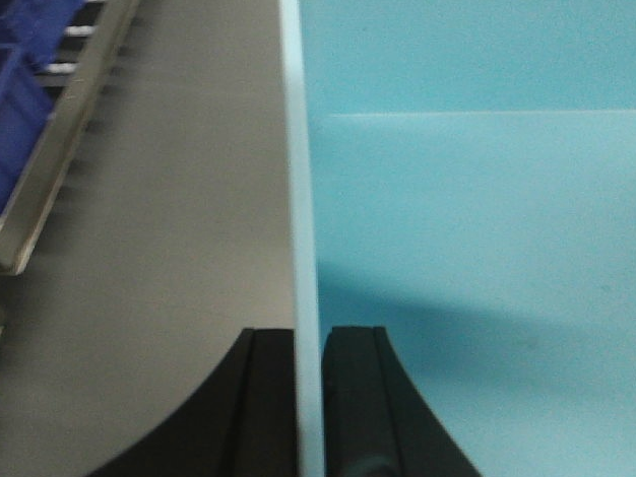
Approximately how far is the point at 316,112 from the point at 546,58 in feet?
0.32

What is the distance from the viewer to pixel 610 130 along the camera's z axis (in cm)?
21.6

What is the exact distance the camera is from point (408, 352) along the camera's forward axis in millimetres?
191

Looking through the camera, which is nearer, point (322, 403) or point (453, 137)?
point (322, 403)

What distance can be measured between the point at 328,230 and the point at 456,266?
2.10 inches

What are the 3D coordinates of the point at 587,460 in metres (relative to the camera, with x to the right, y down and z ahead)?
(0.090, 0.074, 0.175)

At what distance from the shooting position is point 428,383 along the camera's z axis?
18.8 cm

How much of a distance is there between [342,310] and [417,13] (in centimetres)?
11.7

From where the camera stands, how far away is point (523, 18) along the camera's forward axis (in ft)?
0.62

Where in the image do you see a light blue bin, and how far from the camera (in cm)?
(468, 199), 20.6 cm

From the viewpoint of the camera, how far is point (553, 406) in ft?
0.60

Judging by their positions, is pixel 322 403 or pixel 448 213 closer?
pixel 322 403

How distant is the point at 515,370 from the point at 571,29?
131mm

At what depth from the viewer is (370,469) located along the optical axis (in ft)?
0.23

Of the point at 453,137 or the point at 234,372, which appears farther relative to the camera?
the point at 453,137

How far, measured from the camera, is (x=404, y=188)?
0.692 feet

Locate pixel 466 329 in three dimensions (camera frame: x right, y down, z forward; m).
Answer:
(0.056, 0.034, 0.192)

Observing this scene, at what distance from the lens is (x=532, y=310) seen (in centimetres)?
19.3
